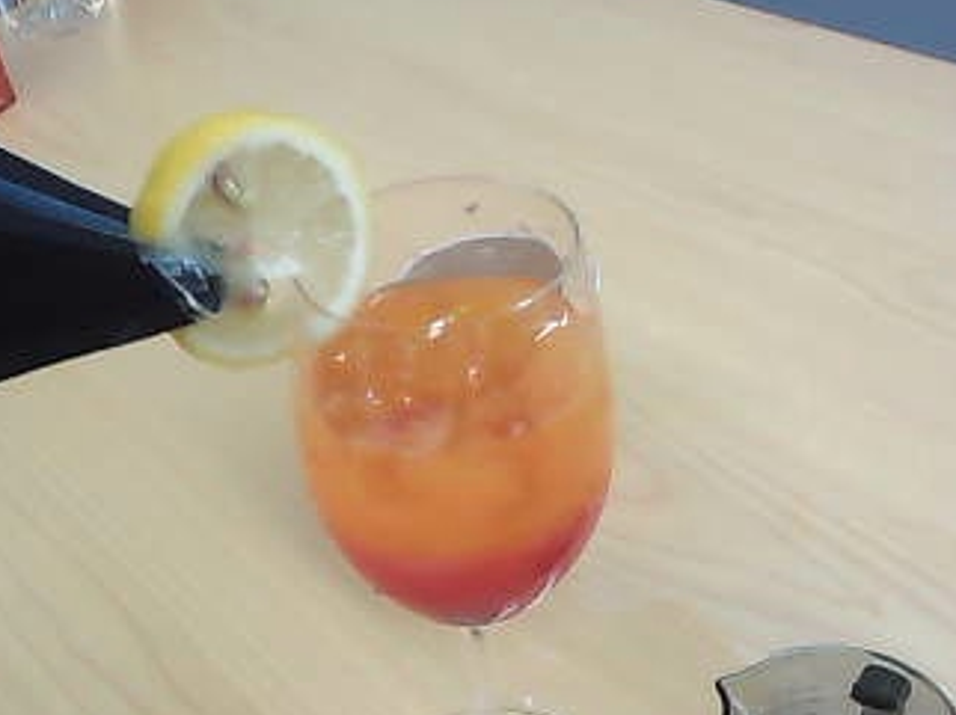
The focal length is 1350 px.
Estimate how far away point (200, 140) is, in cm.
27.6
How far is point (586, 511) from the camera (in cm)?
31.3
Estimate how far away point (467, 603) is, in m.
0.317
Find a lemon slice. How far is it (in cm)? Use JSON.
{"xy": [247, 191], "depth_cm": 28.1}
